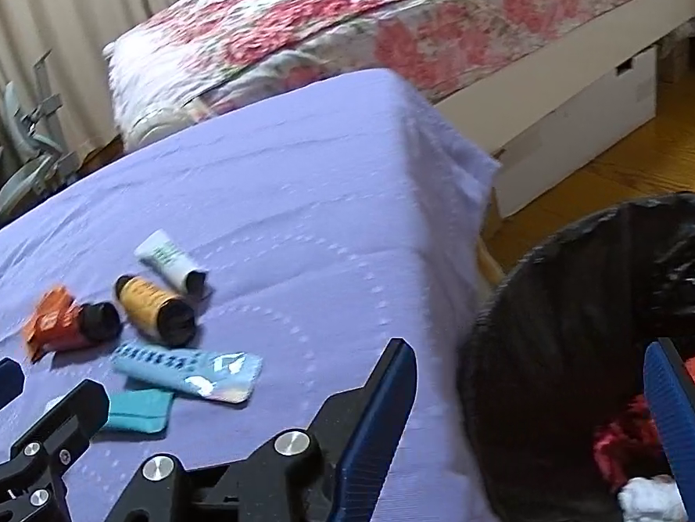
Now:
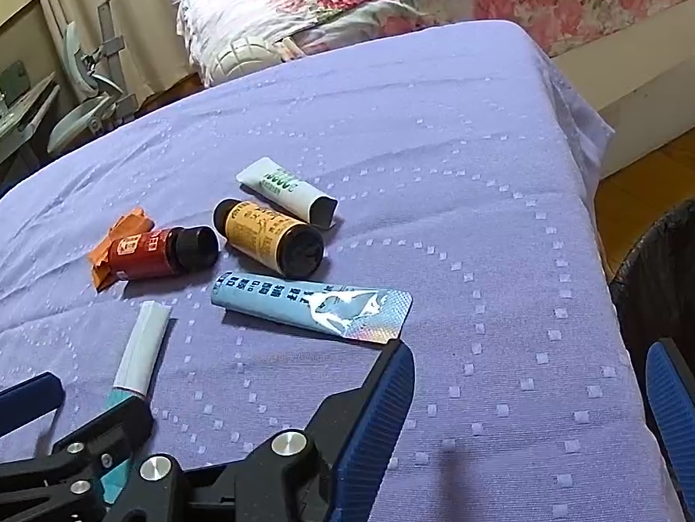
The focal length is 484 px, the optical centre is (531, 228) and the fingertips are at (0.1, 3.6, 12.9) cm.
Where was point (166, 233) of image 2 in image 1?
[77, 309]
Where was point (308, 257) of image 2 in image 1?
[183, 327]
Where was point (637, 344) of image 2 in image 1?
[506, 380]
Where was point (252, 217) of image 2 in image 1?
[138, 293]
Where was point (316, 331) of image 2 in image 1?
[188, 393]
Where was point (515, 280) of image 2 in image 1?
[342, 340]
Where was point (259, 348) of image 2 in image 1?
[150, 410]
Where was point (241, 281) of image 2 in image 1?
[133, 351]
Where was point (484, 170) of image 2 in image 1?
[329, 233]
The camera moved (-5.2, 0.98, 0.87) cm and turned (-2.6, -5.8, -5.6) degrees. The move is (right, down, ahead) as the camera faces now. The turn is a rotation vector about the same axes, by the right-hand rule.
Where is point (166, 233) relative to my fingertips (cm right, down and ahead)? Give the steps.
In image 1: (77, 309)
Lens distortion: too large to triangulate
Depth ≈ 18.7 cm
Right of the camera ≈ -17.9 cm
Down from the camera ≈ 0.2 cm
Offset = (right, down, depth) - fingertips = (-17.9, 0.2, 18.7) - (0.1, 3.6, 12.9) = (-18.0, -3.4, 5.8) cm
Between the fingers? no
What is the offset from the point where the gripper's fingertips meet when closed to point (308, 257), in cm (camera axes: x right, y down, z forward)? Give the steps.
In image 1: (183, 327)
Lens distortion: too large to triangulate
Depth ≈ 18.3 cm
Right of the camera ≈ -9.2 cm
Down from the camera ≈ 1.2 cm
Offset = (right, down, depth) - fingertips = (-9.2, 1.2, 18.3) - (0.1, 3.6, 12.9) = (-9.3, -2.4, 5.4) cm
Between the fingers? no
